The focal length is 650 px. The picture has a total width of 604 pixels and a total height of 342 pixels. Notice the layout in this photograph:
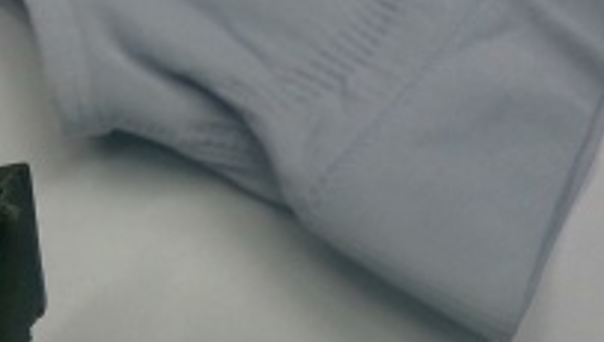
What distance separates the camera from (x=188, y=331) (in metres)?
0.166

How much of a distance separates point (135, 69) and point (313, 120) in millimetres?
55

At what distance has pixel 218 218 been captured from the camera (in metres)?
0.192

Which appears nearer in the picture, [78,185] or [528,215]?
[528,215]

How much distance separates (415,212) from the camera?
16.7 cm

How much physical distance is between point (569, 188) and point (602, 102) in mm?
46

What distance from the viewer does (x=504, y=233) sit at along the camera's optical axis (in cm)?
17.0

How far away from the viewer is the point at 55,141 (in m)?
0.213

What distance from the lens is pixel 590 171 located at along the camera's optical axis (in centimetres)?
20.9

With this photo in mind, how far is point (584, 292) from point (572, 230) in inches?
0.86

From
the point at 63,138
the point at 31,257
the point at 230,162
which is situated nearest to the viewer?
the point at 31,257

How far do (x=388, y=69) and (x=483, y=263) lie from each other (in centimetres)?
6.9

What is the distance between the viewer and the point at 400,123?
0.611 ft

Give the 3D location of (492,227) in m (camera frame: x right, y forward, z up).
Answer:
(0.050, 0.170, -0.015)

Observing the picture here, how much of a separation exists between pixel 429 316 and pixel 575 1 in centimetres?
13.7

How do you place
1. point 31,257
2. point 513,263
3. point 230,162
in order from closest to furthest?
1. point 31,257
2. point 513,263
3. point 230,162

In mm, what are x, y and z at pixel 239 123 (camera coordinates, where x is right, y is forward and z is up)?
(-18, 185, 14)

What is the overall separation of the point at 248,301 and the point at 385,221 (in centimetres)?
4.3

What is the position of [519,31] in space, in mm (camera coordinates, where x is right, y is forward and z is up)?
(76, 227, 49)

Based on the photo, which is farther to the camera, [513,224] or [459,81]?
[459,81]

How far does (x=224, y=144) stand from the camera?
0.607 feet

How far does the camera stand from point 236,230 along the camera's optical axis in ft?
0.620

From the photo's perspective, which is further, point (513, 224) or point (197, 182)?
point (197, 182)
